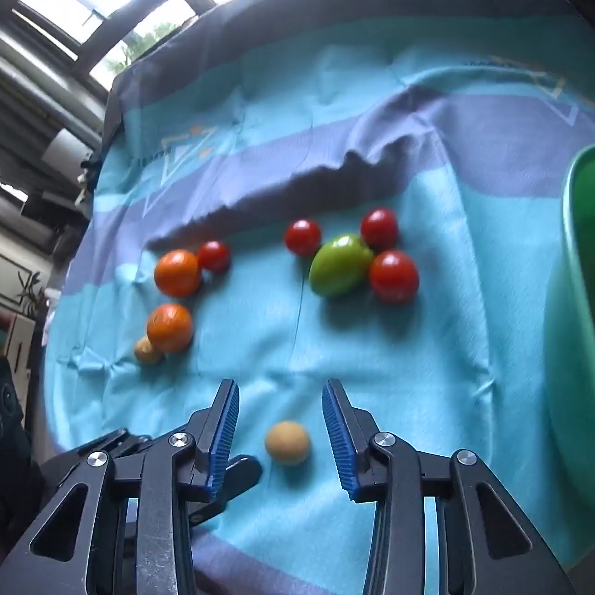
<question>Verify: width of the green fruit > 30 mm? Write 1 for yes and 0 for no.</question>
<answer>1</answer>
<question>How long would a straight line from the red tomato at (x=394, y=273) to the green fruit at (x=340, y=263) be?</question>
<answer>Approximately 33 mm</answer>
